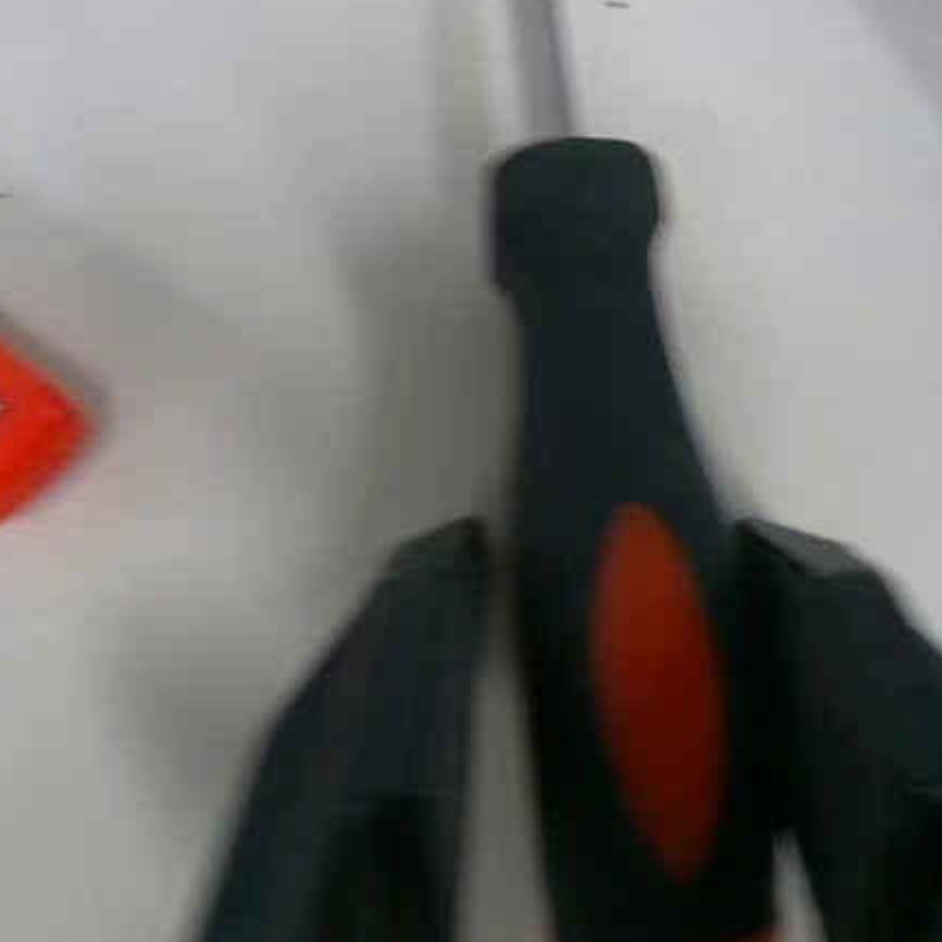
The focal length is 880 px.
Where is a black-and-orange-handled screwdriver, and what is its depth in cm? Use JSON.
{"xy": [652, 756], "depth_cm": 7.9}
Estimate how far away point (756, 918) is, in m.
0.079
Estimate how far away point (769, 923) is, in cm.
8.0
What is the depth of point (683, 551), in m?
0.086
